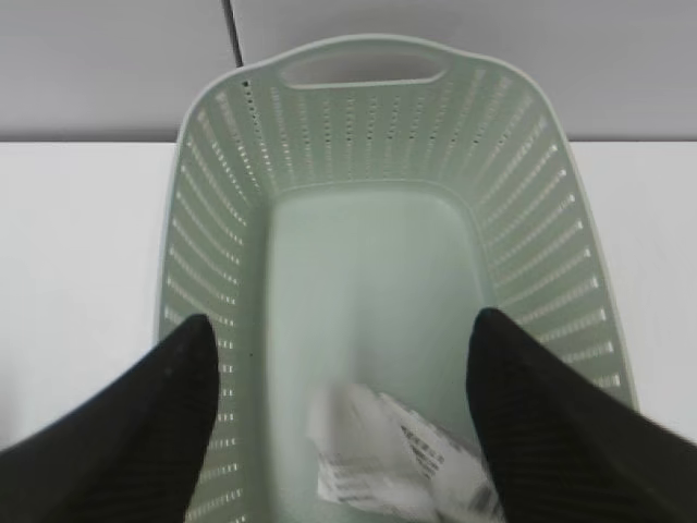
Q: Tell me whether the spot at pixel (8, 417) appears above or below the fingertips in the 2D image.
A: Below.
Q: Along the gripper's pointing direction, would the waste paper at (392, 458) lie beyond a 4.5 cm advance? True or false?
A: True.
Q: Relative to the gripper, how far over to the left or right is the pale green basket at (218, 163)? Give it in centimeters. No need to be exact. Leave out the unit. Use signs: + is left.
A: 5
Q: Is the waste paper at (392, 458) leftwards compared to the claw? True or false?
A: False.
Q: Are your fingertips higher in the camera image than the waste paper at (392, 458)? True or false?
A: True.
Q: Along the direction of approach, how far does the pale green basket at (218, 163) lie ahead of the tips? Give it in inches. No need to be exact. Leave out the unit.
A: 5
